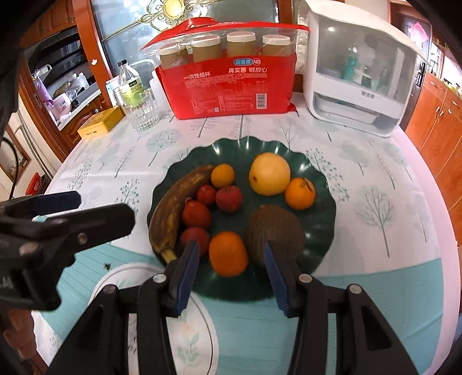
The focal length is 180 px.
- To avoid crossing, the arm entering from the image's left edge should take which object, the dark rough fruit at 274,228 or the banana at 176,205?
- the banana
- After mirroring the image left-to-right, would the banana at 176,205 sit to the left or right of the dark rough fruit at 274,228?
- right
